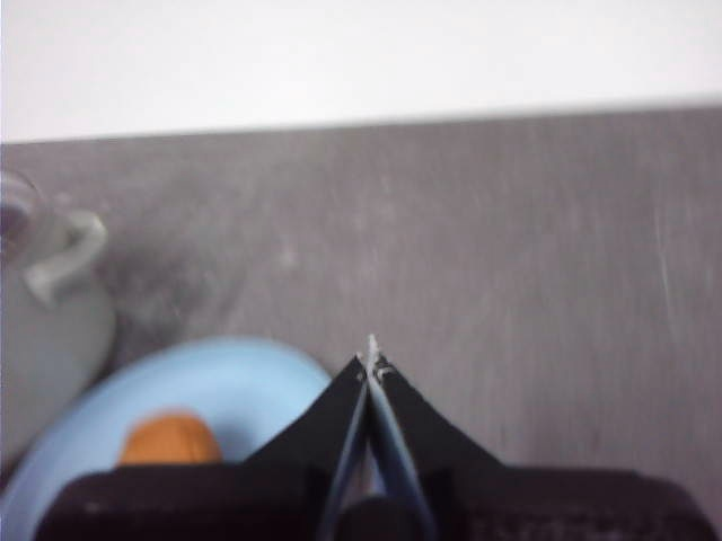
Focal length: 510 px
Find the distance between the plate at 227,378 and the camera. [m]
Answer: Approximately 0.365m.
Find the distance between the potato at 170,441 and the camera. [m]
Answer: Approximately 0.268m.
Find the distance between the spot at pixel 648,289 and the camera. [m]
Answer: Approximately 0.397m.
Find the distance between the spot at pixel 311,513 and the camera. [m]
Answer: Approximately 0.061m.
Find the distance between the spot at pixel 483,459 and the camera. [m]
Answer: Approximately 0.082m.
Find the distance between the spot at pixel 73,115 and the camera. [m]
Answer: Approximately 0.815m.
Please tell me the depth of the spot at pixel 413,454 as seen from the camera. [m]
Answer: Estimated at 0.082m.
